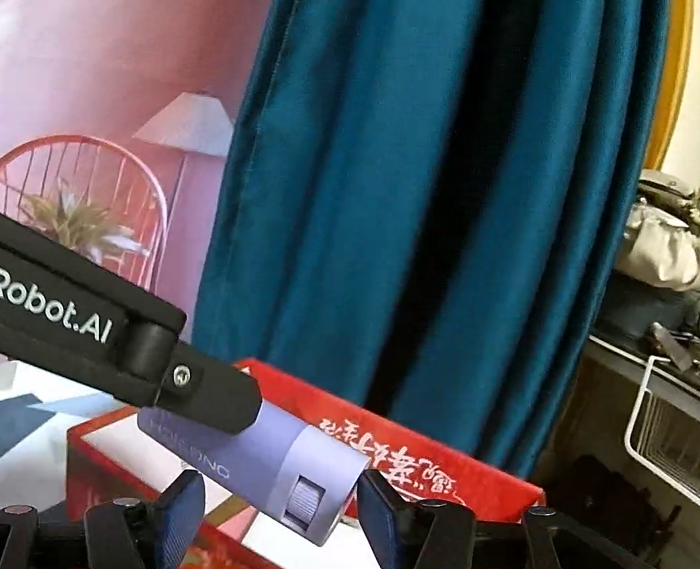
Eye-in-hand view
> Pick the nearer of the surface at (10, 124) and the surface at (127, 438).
surface at (127, 438)
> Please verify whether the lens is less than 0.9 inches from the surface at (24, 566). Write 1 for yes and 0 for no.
0
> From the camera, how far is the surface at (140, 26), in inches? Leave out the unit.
32.5
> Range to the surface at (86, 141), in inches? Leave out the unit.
33.0
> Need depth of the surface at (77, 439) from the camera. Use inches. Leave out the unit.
10.0
